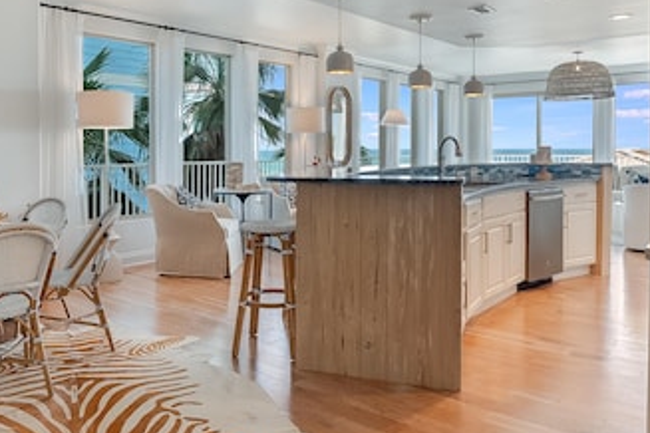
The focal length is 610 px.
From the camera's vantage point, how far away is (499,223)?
4.67 metres

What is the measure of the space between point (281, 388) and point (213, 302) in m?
1.67

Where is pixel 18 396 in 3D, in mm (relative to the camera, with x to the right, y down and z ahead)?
(-1468, 858, 2845)

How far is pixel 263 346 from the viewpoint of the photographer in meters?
3.71

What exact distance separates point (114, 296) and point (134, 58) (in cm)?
255

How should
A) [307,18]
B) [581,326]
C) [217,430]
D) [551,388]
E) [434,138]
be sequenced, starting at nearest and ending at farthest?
[217,430]
[551,388]
[581,326]
[307,18]
[434,138]

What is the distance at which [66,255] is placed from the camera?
4833 mm

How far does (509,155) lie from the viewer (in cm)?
1135

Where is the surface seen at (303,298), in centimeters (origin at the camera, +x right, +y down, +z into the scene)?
(-14, 44, 344)

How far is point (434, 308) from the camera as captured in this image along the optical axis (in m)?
3.20

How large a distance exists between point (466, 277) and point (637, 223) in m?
4.12

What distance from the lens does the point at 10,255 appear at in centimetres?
262

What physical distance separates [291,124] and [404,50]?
201 centimetres

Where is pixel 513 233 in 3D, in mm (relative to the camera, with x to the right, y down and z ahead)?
(1415, 103, 4944)

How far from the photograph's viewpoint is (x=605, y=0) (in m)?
4.62

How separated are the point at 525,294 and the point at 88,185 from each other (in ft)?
13.1

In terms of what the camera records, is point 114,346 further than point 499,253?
No

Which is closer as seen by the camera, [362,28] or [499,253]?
[499,253]

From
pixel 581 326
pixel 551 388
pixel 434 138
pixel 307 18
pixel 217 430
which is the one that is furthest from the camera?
pixel 434 138

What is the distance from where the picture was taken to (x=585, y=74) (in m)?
5.27

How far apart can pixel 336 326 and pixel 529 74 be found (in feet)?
27.9

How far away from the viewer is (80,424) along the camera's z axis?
260cm

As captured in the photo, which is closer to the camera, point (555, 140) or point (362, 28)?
point (362, 28)
